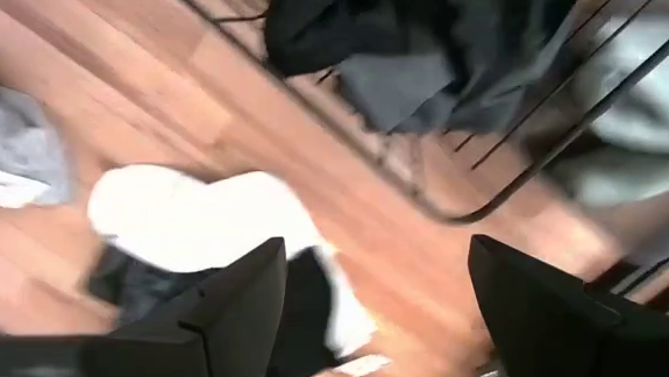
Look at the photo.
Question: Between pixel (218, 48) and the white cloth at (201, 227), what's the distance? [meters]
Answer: Close to 0.15 meters.

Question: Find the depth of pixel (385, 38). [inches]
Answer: Approximately 7 inches.

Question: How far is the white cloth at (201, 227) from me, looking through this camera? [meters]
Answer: Close to 0.33 meters.

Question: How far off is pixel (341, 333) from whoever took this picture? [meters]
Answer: The camera is 0.37 meters from pixel (341, 333).

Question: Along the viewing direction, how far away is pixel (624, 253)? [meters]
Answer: That's 0.33 meters.

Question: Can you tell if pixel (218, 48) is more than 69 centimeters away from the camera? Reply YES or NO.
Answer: NO

